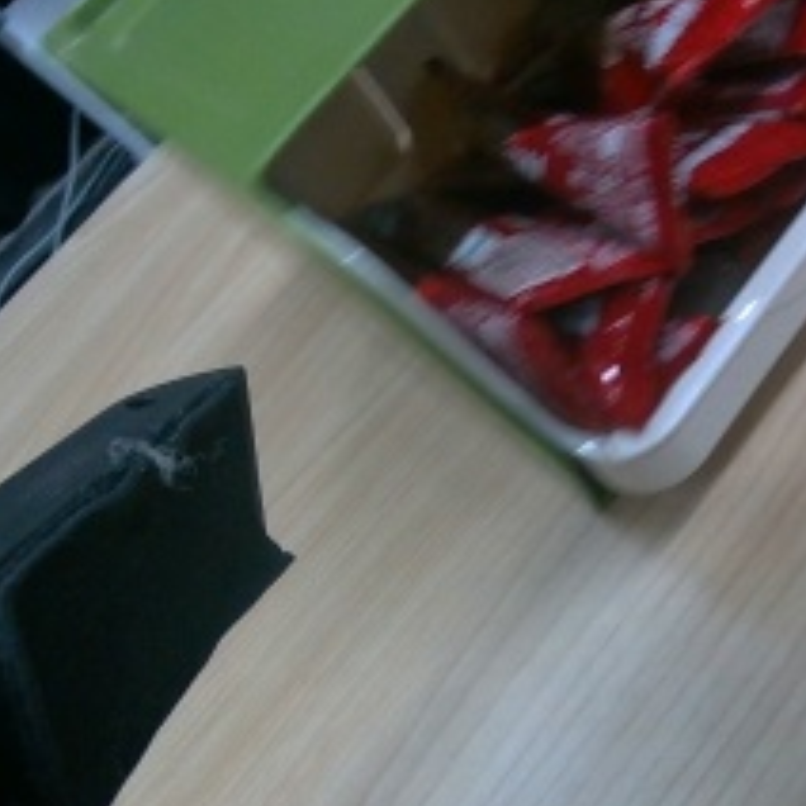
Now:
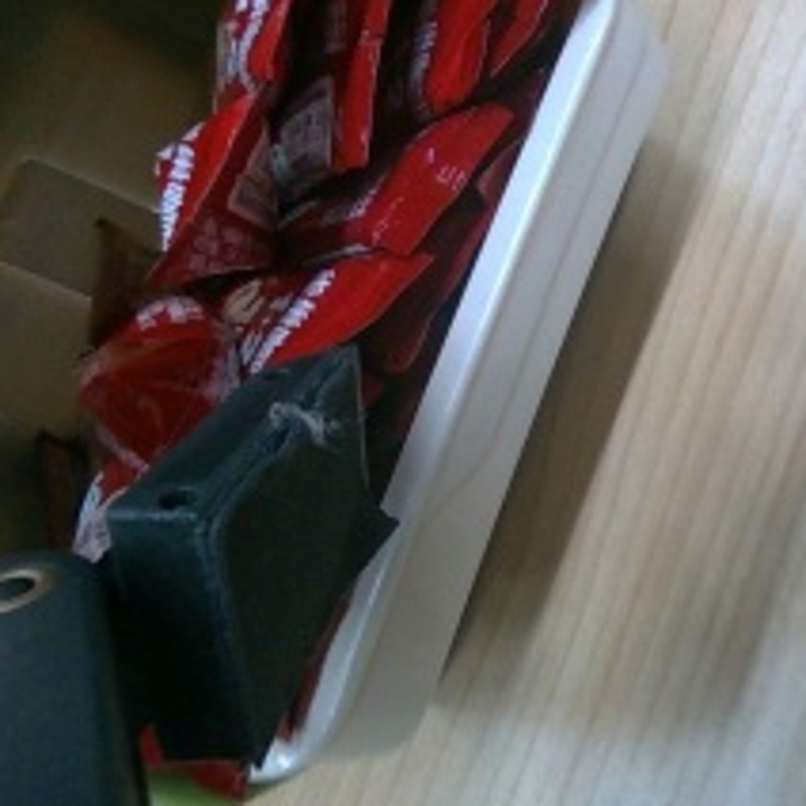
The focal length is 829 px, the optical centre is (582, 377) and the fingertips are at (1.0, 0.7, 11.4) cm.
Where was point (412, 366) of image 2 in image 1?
[792, 205]
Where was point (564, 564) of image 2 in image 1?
[758, 429]
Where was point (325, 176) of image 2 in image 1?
[758, 57]
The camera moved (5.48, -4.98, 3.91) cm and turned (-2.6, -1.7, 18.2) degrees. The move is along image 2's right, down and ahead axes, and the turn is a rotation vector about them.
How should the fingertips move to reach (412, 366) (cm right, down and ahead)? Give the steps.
Match in image 1: (792, 205)
Lens distortion: small
Corrected for the turn = (792, 205) rotated by (2.6, 1.7, -18.2) degrees = (749, 102)
Shift in x = 749 - 412 = 337 px
Pixels from centre = 749 - 582 = 167 px
Depth = (focal length * move right - pixels from centre * move ahead) / shift = (829 * 5.48 - 167 * 3.91) / 337 = (4542.92 - 652.97) / 337 = 3889.95 / 337 = 11.5 cm
Right of the camera = (x - centre x) * depth / focal length = (412 - 582) * 11.5 / 829 = -2.4 cm
Down from the camera = (y - centre y) * depth / focal length = (366 - 377) * 11.5 / 829 = -0.2 cm
Offset = (right, down, depth) - fingertips = (-2.4, -0.2, 11.5) - (1.0, 0.7, 11.4) = (-3.4, -0.9, 0.1) cm
Between the fingers? maybe
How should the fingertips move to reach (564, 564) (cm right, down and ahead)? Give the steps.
Match in image 1: (758, 429)
Lens distortion: small
Corrected for the turn = (758, 429) rotated by (2.6, 1.7, -18.2) degrees = (785, 330)
Shift in y = 330 - 564 = -234 px
Pixels from centre = 330 - 377 = -47 px
Depth = (focal length * move down - pixels from centre * move ahead) / shift = (829 * (-4.98) - (-47) * 3.91) / (-234) = (-4128.42 - (-183.77)) / (-234) = -3944.65 / (-234) = 16.9 cm
Right of the camera = (x - centre x) * depth / focal length = (564 - 582) * 16.9 / 829 = -0.4 cm
Down from the camera = (y - centre y) * depth / focal length = (564 - 377) * 16.9 / 829 = 3.8 cm
Offset = (right, down, depth) - fingertips = (-0.4, 3.8, 16.9) - (1.0, 0.7, 11.4) = (-1.4, 3.1, 5.5) cm
Between the fingers? no
